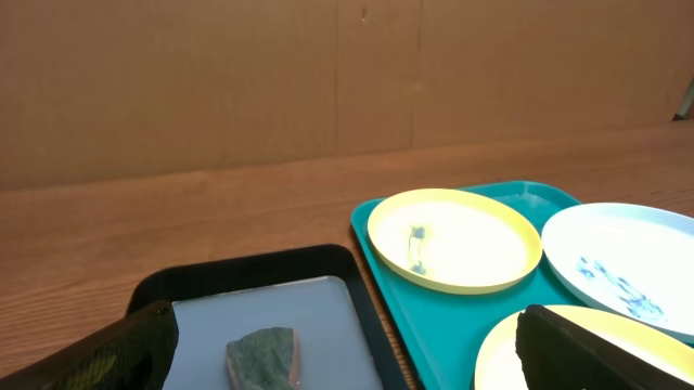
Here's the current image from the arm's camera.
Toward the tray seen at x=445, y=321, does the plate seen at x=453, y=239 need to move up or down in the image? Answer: Down
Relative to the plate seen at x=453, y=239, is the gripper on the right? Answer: No
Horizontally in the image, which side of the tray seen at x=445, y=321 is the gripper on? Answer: Left
